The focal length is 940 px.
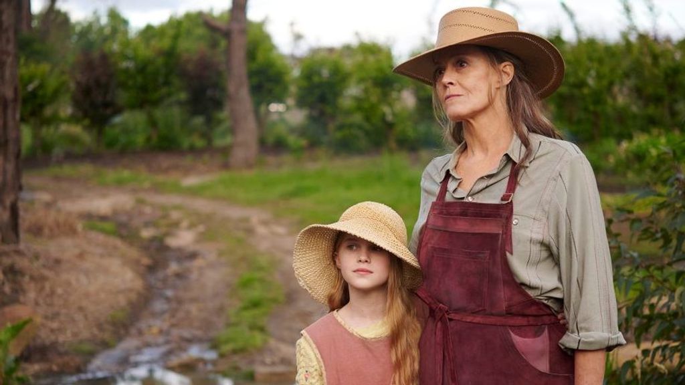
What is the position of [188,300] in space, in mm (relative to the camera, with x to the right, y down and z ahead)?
(-1384, 974, 8508)

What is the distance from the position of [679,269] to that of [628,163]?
26.6ft

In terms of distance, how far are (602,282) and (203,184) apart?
542 inches

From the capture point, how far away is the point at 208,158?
19.5 metres

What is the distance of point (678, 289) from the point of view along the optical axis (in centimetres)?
372

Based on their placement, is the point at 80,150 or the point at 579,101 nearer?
the point at 579,101

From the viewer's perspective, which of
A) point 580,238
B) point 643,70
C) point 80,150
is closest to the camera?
point 580,238

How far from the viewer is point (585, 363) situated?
242 cm

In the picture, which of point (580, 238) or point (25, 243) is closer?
point (580, 238)

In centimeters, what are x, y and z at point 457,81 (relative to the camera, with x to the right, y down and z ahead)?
(33, -31, 268)

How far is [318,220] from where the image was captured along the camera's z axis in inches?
445

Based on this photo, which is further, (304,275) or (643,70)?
(643,70)

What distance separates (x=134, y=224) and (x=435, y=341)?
9.81 m

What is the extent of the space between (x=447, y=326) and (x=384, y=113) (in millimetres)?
16114

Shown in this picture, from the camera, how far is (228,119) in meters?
24.1

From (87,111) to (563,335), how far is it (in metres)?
18.3

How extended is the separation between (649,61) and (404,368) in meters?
10.5

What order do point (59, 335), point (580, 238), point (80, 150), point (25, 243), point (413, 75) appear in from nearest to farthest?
1. point (580, 238)
2. point (413, 75)
3. point (59, 335)
4. point (25, 243)
5. point (80, 150)

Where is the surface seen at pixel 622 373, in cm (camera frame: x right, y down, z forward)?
(110, 71, 372)

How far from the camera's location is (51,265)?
27.6ft

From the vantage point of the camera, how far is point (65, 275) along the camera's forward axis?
330 inches

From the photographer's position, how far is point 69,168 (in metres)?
17.7

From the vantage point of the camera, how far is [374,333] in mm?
2789
